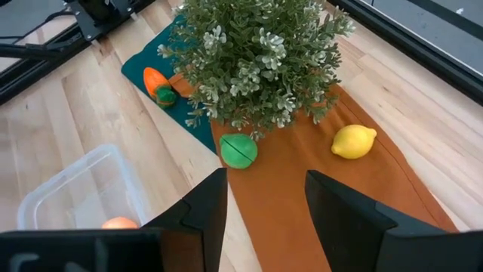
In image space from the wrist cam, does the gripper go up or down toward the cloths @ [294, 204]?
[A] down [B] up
A
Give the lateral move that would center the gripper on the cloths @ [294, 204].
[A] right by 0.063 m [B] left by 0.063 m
A
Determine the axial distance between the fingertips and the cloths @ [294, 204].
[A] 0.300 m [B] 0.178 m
B
